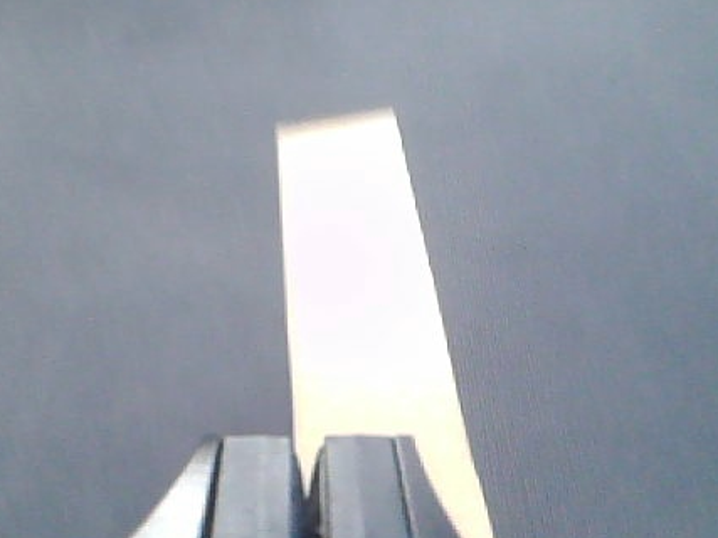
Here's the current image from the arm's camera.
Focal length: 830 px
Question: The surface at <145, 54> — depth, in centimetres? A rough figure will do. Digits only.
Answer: 73

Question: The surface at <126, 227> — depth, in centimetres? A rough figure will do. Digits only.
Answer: 56

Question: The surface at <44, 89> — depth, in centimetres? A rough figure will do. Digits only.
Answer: 69

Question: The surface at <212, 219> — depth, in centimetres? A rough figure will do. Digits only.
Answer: 56

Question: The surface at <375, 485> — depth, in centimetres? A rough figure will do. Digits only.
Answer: 11

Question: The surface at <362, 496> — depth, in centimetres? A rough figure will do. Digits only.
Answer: 10

